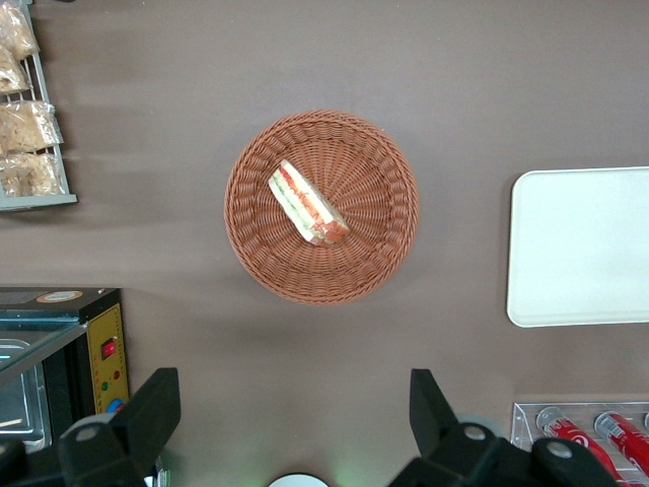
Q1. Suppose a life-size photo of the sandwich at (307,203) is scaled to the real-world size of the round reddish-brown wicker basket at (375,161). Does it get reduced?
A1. no

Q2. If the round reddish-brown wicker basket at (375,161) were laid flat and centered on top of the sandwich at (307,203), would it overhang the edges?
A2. yes

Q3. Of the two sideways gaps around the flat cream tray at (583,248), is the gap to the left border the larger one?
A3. yes

